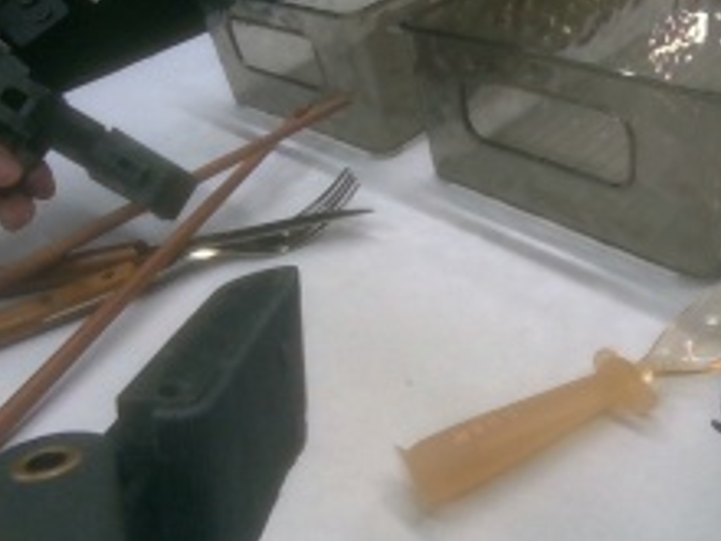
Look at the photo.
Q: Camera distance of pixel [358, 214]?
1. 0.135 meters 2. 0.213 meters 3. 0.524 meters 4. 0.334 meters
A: 4
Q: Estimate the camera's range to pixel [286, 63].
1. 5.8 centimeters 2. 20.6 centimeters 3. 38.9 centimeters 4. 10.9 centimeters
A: 3
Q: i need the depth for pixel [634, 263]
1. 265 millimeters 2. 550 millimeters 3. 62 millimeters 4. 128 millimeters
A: 1
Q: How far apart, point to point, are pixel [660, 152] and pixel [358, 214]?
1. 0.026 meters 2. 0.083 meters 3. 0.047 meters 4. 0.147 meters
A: 4
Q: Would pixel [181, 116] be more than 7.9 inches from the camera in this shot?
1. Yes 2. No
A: 1
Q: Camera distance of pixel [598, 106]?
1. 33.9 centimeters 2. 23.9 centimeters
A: 2
